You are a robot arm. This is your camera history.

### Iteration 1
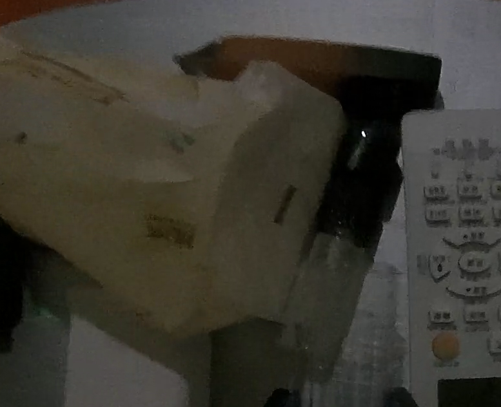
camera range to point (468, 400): 142 mm
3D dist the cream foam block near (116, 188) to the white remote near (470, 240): 122 mm
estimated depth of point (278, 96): 136 mm

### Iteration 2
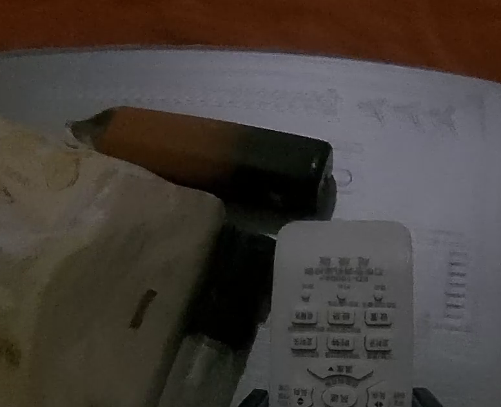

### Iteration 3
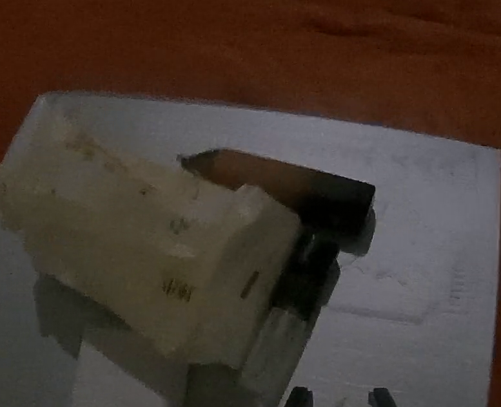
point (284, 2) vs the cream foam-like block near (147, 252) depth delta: 243 mm
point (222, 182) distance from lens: 270 mm
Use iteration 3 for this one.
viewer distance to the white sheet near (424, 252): 249 mm
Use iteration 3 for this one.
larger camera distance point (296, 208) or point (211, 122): point (211, 122)

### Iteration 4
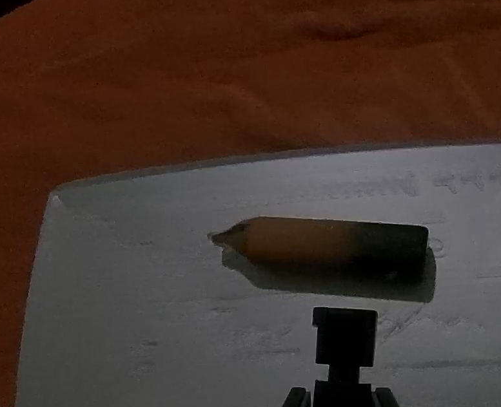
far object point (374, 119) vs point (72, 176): point (72, 176)

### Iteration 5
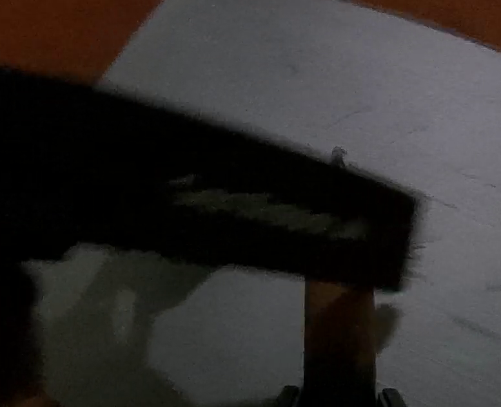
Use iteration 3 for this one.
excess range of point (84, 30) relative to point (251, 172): 202 mm
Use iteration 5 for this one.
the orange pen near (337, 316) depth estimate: 132 mm
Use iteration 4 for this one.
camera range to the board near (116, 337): 268 mm
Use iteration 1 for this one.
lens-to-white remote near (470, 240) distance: 160 mm
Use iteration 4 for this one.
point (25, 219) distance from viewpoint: 404 mm
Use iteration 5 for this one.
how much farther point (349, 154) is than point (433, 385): 54 mm
